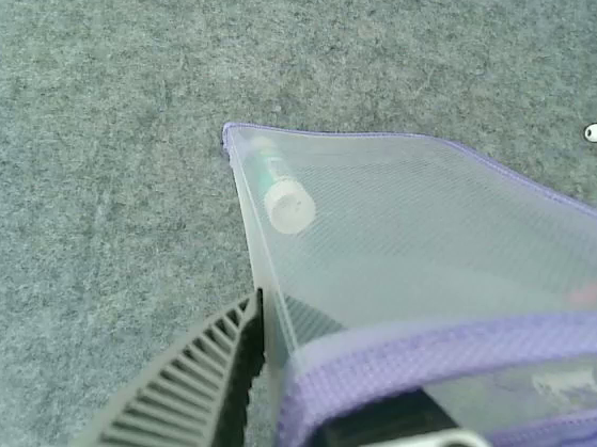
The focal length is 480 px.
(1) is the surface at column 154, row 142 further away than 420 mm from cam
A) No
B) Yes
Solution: A
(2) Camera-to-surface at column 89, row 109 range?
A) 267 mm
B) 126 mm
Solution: A
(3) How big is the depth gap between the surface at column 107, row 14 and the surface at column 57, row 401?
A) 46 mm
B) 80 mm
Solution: A
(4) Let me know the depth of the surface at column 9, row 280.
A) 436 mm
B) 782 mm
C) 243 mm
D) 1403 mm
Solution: C
